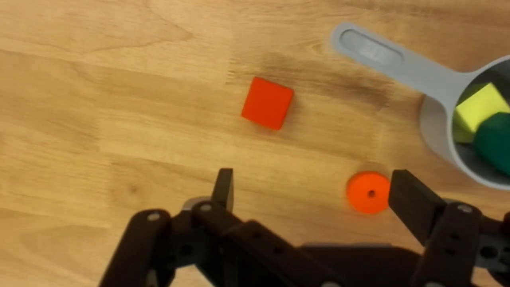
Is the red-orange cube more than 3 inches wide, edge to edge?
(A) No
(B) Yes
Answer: (A) No
